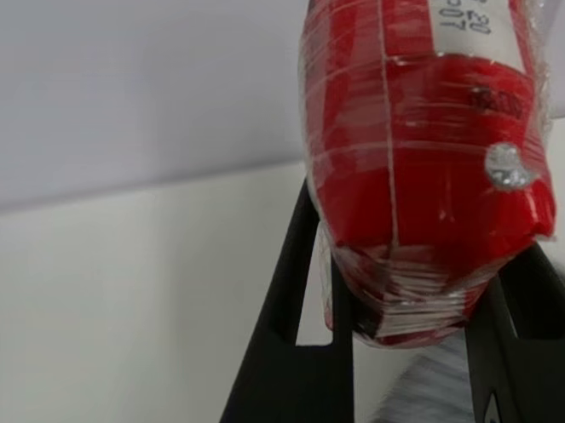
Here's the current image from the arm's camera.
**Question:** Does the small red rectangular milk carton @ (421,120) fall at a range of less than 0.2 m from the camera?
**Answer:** yes

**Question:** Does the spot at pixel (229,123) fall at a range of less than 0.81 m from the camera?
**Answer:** yes

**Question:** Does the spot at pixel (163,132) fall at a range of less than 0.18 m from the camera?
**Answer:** no

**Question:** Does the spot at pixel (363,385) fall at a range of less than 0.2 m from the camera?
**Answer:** no

